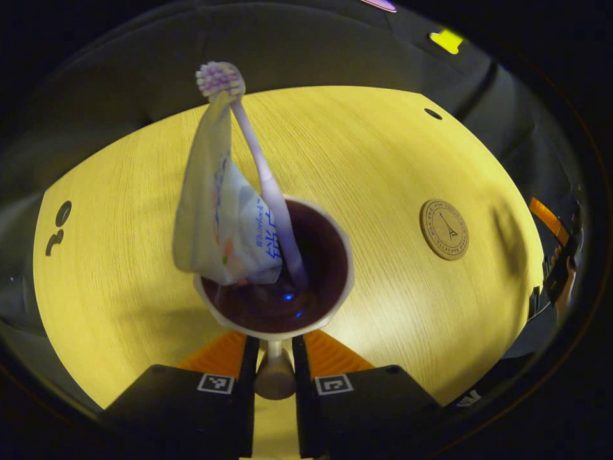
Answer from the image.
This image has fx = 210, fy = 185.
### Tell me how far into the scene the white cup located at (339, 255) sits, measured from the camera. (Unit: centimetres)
11.0

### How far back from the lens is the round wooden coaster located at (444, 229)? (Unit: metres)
0.227

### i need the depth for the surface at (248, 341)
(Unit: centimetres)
10.3

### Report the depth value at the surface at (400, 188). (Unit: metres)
0.246

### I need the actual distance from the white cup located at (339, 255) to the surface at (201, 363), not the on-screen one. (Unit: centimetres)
9.9

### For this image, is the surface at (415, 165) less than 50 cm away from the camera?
Yes

